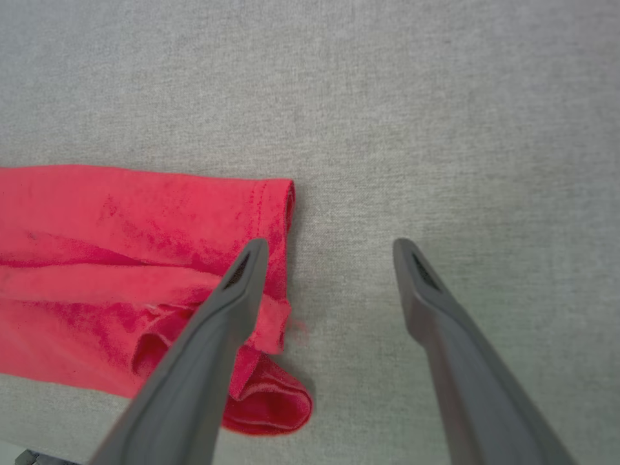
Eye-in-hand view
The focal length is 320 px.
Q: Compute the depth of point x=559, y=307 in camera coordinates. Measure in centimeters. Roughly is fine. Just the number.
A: 12
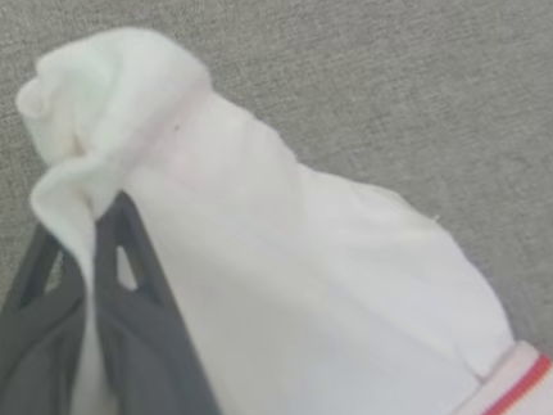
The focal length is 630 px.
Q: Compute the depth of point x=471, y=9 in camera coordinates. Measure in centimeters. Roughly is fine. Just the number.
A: 21
